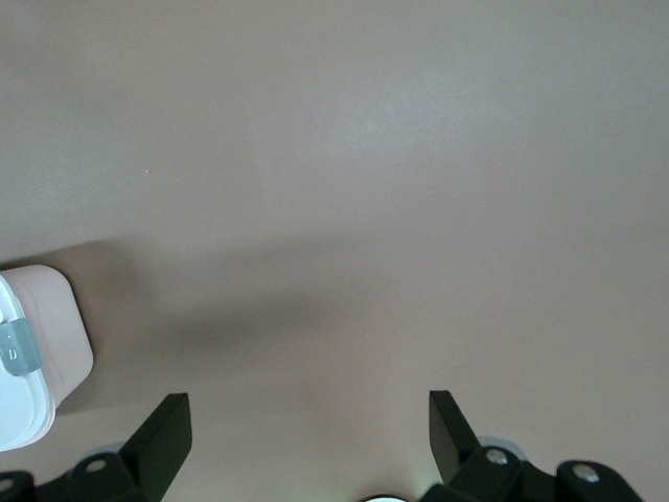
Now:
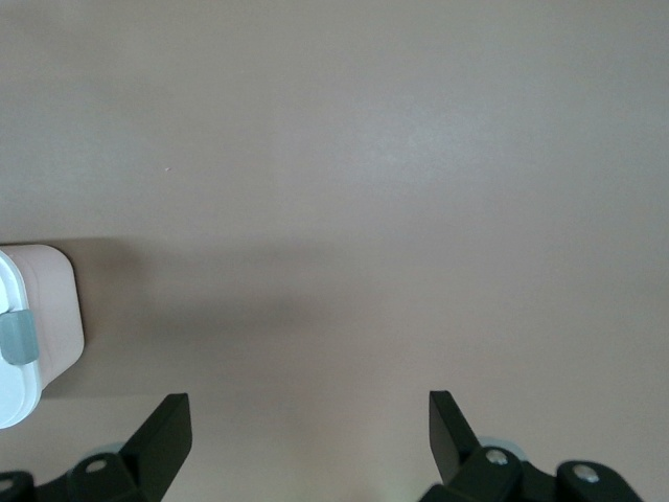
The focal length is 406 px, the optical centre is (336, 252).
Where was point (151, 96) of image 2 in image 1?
[119, 99]
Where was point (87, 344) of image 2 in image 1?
[96, 355]
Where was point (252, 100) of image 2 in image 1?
[222, 88]
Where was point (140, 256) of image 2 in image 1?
[134, 262]
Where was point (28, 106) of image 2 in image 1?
out of view
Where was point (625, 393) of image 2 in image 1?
[640, 334]
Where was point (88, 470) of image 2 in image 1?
on the gripper
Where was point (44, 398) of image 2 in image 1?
[61, 414]
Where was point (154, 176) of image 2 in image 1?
[135, 179]
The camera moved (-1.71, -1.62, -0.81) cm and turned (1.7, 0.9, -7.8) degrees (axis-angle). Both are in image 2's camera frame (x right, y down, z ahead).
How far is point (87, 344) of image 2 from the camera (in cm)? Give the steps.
In image 1: (96, 355)
Lens distortion: small
Corrected for the turn = (96, 355) rotated by (-1.7, -0.9, 7.8) degrees = (73, 334)
Parallax in x = 73 - 87 = -14 px
Pixels from centre = 73 - 336 = -263 px
Depth = (focal length × move right - pixels from centre × move ahead) / parallax = (406 × (-1.71) - (-263) × (-0.81)) / (-14) = (-694.26 - 213.03) / (-14) = -907.29 / (-14) = 64.8 cm
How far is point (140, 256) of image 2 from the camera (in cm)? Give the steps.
In image 1: (134, 262)
Lens distortion: small
Corrected for the turn = (134, 262) rotated by (-1.7, -0.9, 7.8) degrees = (126, 246)
Parallax in x = 126 - 140 = -14 px
Pixels from centre = 126 - 336 = -210 px
Depth = (focal length × move right - pixels from centre × move ahead) / parallax = (406 × (-1.71) - (-210) × (-0.81)) / (-14) = (-694.26 - 170.1) / (-14) = -864.36 / (-14) = 61.7 cm
